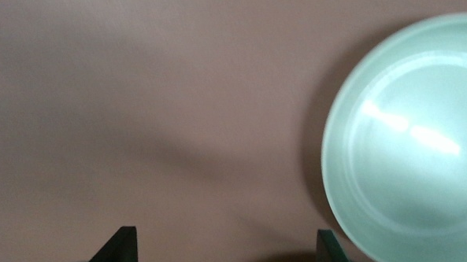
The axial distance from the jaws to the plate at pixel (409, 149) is 0.079 meters.
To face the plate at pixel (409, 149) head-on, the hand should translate 0.139 meters to the right and 0.039 meters up.
